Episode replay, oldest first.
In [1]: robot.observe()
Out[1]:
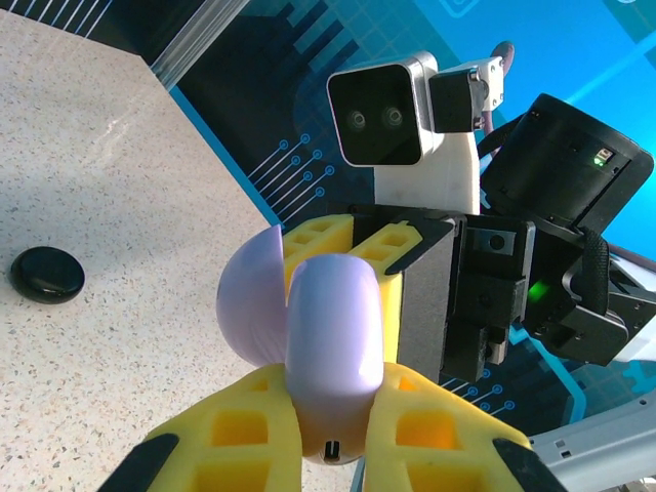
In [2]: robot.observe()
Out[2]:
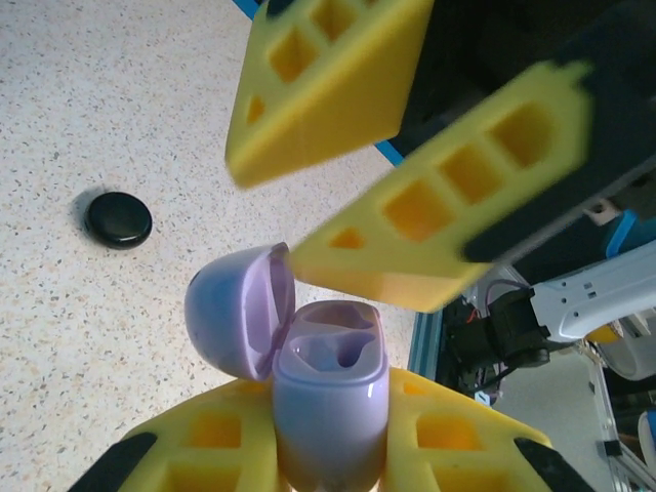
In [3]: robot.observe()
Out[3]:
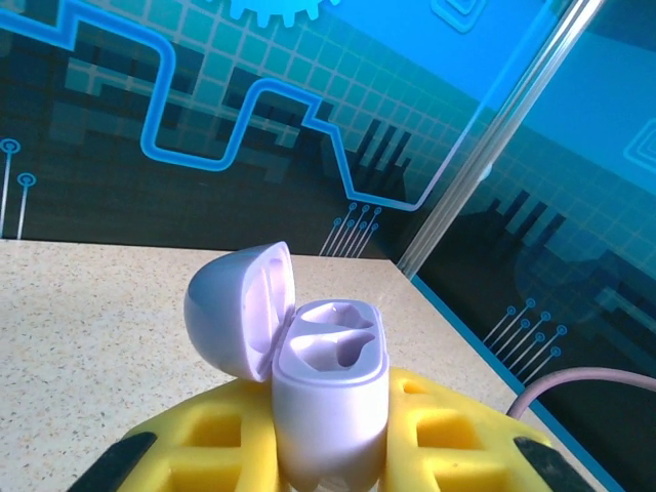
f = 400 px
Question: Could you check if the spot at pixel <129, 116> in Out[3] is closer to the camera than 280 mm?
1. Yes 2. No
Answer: 2

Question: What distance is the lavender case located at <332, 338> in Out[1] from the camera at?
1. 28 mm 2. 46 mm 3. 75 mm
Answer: 3

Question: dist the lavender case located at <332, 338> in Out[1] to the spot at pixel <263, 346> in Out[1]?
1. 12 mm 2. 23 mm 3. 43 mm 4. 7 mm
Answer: 3

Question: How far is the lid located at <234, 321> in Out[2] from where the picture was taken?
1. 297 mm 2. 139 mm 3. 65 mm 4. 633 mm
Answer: 3

